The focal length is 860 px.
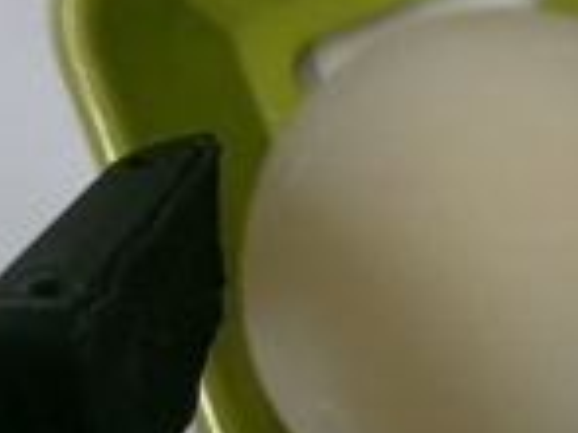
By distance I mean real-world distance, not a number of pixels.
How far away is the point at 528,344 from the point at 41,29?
0.11 m

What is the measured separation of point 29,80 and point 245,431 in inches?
3.06

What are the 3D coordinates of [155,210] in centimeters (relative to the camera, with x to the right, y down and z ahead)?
(-1.2, -0.1, 8.3)

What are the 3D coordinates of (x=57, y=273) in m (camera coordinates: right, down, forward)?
(-0.018, 0.004, 0.073)

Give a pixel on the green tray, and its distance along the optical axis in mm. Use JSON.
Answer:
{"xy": [127, 25], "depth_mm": 123}

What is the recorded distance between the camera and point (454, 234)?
0.08 metres

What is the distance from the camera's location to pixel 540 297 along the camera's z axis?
0.285 feet

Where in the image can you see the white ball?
(513, 277)

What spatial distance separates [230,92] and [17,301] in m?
0.07

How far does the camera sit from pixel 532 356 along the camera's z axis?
0.287ft

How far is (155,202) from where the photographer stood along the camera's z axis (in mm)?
83

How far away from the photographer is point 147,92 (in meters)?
0.12

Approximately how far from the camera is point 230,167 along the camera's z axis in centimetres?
13.5

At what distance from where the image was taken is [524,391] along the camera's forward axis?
0.288 ft

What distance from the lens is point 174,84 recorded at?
0.425ft
